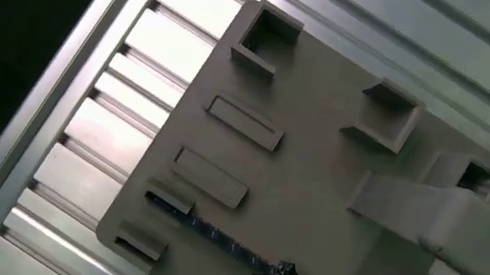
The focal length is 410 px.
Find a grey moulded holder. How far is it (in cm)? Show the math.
Position in the image: (389, 115)
Edge pixels: (372, 139), (400, 88)
Span in the image = sqrt((400 - 372)^2 + (139 - 88)^2) = 58 px
Real span ≈ 3.8 cm
Distance = focal length * real span / span in the image = 410 * 3.8 / 58 = 26.9 cm
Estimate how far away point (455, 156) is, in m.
0.275
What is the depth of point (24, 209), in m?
0.299
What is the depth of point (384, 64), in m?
0.309
